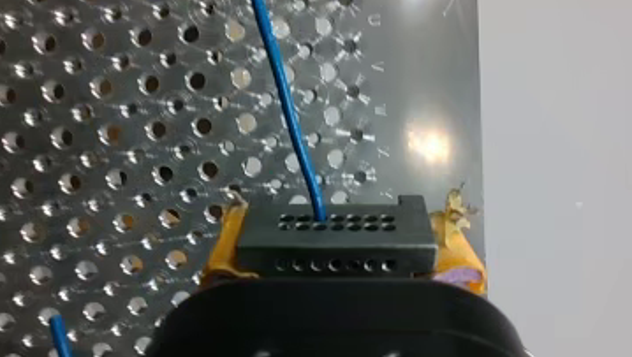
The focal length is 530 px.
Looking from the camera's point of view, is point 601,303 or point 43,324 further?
point 601,303

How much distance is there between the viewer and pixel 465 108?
0.848 ft

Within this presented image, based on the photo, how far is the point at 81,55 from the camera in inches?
9.32

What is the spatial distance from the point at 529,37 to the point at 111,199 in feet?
0.706

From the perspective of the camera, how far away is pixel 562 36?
26.3 centimetres

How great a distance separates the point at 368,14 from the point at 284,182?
0.088m

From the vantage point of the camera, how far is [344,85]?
25.1cm

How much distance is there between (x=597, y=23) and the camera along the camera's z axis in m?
0.263

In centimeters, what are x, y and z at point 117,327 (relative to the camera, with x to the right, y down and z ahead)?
(-9.5, 7.2, 25.5)

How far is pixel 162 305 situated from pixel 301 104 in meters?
0.117

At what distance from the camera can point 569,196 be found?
275 mm

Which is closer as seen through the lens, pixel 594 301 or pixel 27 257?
pixel 27 257

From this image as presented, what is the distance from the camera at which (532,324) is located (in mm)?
282

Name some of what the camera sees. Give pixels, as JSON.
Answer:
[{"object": "black connector", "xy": [328, 236]}]

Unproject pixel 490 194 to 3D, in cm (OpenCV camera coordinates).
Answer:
(9.1, 0.8, 27.2)

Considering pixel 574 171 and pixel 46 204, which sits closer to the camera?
pixel 46 204

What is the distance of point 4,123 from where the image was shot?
0.237 metres

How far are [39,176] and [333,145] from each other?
13.4 centimetres
